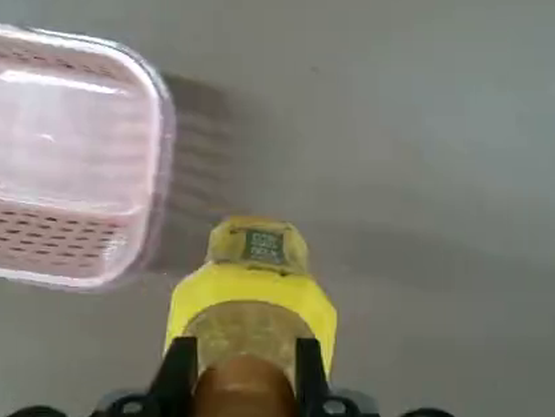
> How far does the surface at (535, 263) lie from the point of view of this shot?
0.640 m
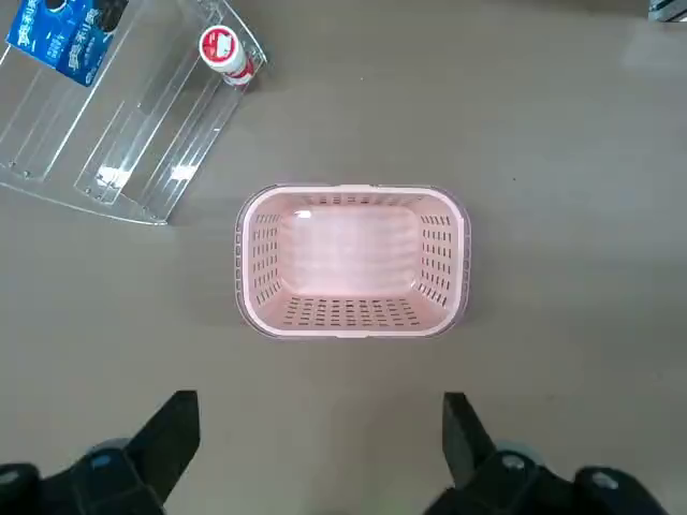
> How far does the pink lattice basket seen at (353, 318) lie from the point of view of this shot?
0.609 m
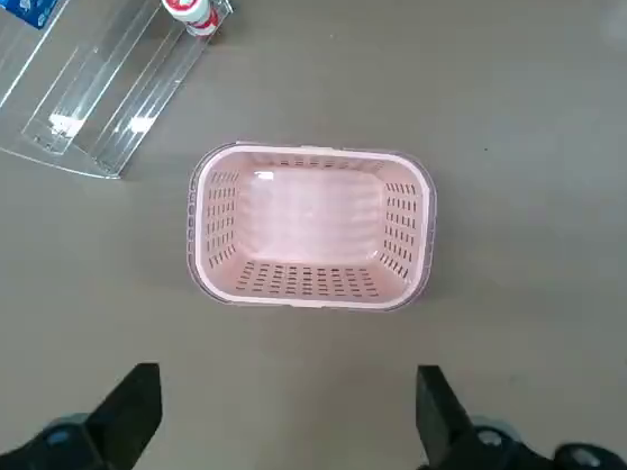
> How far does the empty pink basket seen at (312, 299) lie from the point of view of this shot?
0.555 m
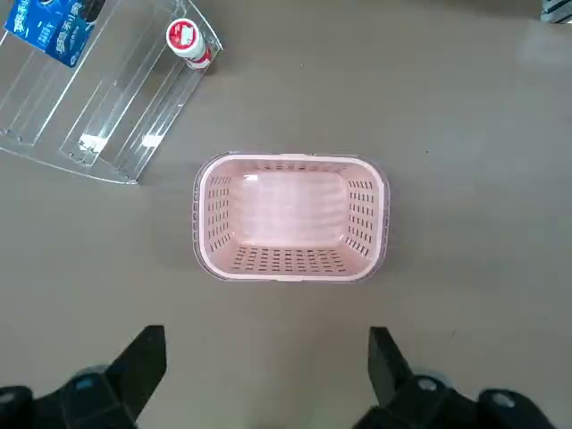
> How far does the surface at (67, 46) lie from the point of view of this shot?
0.444 m
